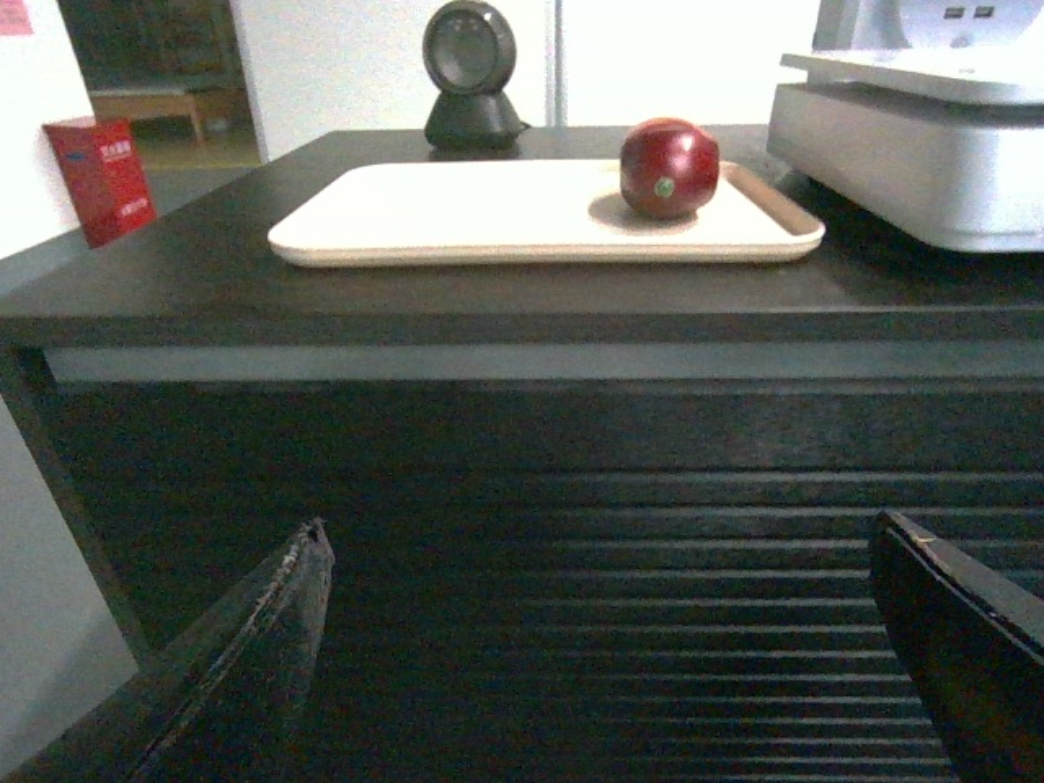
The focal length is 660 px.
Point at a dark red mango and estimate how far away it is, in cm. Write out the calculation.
Location: (666, 165)
Edge pixels: (670, 118), (670, 219)
Apparent size = 219 − 118 = 101 px
True size ≈ 6.2 cm
Depth = focal length × true size ÷ apparent size = 660 × 6.2 ÷ 101 = 40.5 cm
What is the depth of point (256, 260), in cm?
37.7
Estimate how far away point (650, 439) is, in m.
0.32
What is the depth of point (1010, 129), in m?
0.28
